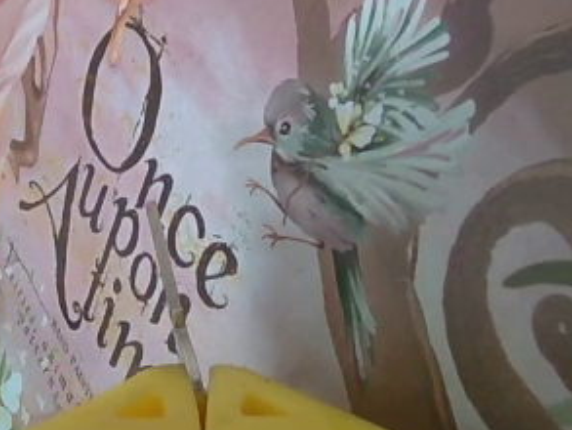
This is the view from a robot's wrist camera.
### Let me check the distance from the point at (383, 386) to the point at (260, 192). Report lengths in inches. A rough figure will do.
1 in

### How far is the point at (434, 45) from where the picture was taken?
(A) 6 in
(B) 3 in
B

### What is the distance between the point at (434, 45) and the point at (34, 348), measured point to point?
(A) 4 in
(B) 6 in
A

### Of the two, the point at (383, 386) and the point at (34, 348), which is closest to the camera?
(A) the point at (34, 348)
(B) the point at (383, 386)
B

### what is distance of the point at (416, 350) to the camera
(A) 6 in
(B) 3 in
B

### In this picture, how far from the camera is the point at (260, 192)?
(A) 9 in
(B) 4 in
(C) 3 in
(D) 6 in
B

